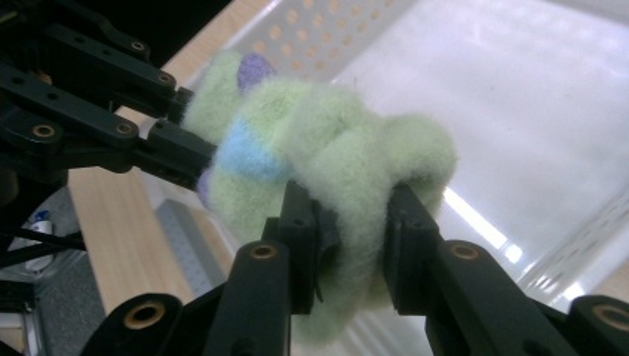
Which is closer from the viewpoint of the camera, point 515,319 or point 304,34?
point 515,319

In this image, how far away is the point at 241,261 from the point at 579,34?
25.9 cm

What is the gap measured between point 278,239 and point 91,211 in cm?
33.0

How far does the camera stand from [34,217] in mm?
1435

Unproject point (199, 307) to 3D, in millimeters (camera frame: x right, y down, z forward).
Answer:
(-22, 25, 62)

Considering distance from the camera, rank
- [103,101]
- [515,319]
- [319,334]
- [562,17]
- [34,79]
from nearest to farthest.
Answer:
[515,319], [319,334], [34,79], [103,101], [562,17]

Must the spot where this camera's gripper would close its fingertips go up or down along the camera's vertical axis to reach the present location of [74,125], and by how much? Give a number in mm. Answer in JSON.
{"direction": "up", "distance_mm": 25}

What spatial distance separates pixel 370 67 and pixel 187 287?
223 millimetres

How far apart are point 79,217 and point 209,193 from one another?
0.308 meters

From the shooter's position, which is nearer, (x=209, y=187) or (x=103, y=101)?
(x=209, y=187)

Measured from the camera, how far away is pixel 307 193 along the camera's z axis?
0.085m

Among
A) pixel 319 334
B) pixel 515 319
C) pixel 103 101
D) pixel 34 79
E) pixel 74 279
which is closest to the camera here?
pixel 515 319

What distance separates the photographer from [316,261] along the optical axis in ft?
0.256

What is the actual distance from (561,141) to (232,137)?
0.192 metres

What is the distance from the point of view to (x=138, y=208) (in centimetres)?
29.7

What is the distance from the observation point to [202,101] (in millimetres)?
122

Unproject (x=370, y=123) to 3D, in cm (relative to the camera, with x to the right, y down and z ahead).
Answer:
(1.5, -1.5, 8.8)

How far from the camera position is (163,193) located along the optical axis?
0.180 m

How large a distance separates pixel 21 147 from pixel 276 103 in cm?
8.3

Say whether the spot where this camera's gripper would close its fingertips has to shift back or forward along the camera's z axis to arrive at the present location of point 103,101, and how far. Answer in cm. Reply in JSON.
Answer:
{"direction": "forward", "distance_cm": 3.4}

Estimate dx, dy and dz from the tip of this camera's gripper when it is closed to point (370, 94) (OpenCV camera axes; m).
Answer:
(0.035, -0.072, 0.139)

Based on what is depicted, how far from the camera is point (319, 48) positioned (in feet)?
0.810

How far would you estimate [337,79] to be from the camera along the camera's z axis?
0.889 feet

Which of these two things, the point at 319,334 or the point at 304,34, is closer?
the point at 319,334

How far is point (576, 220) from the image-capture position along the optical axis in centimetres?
16.7

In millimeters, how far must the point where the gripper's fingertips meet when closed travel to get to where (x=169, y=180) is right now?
64

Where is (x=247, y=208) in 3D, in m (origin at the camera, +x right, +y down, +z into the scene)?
(-0.020, 0.009, 0.095)
